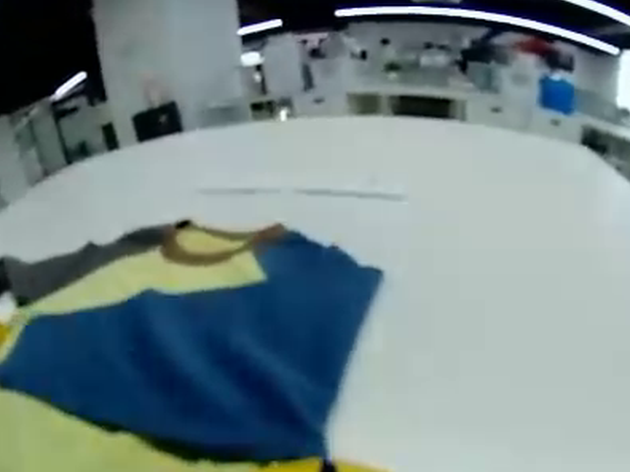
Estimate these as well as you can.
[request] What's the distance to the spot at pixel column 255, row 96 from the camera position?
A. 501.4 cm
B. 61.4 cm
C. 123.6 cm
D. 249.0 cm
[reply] D
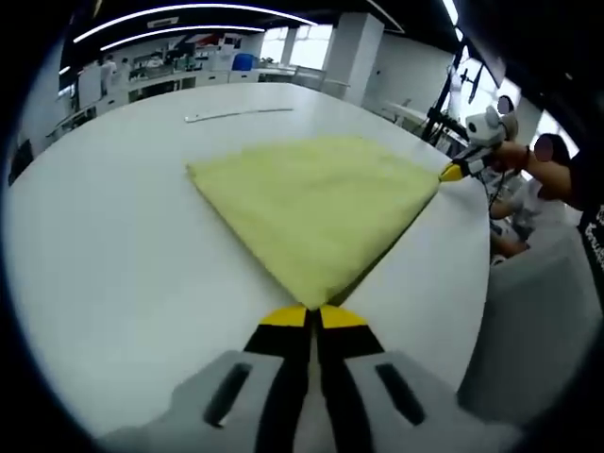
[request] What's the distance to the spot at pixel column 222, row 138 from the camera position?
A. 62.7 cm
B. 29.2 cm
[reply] B
